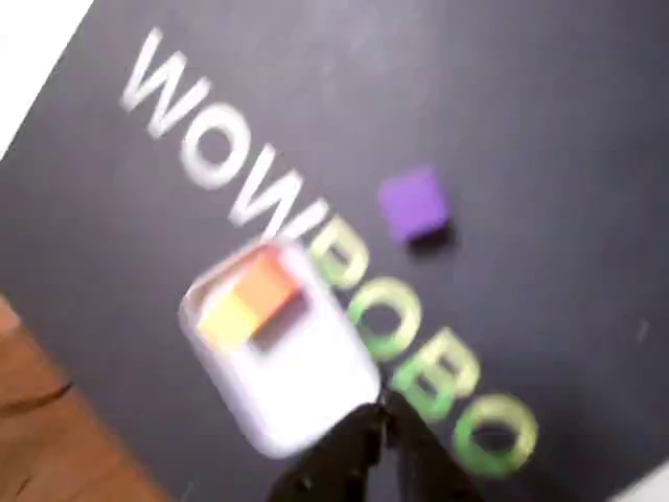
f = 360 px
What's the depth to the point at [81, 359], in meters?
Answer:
I'd estimate 0.229 meters.
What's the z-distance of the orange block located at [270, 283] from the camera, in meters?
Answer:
That's 0.180 meters.
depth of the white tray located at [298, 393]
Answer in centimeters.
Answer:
Roughly 20.3 centimeters.
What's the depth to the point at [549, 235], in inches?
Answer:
Roughly 6.6 inches from the viewpoint.
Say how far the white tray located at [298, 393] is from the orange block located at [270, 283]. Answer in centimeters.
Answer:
Around 6.8 centimeters, point to point.
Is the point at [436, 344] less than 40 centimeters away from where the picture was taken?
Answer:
Yes.
